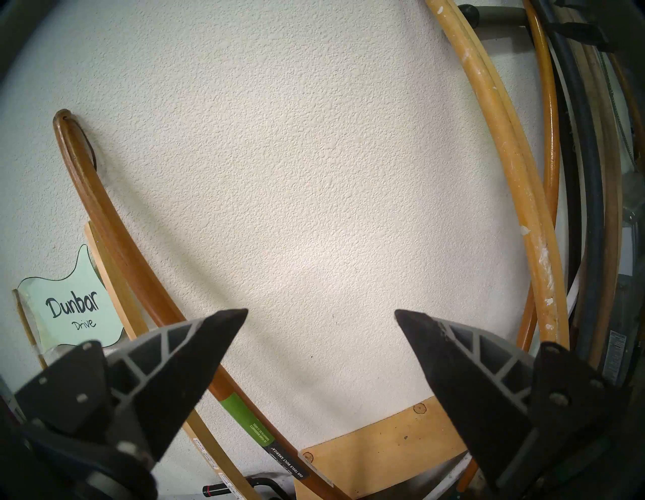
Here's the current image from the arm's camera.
Would the point at [162, 271] be more than 0.18 m from the camera in this shot? Yes or no?
Yes
Is the point at [360, 411] nearer to the camera than the point at [345, 178], or the other way round?
point at [345, 178]
The point at [93, 153] — depth? (in m) Just the number.
0.259
The point at [404, 70] is it farther from camera than the point at [482, 326]? Yes or no?
No
What's the as-the-crow-flies distance from the point at [345, 178] to the point at [162, 271]? (in m) Just the number.
0.287
please estimate depth for the point at [414, 85]
(in m) Just the number.
0.311
How distant is the point at [414, 85] from the point at [360, 411]? (in m) Just the number.
0.596
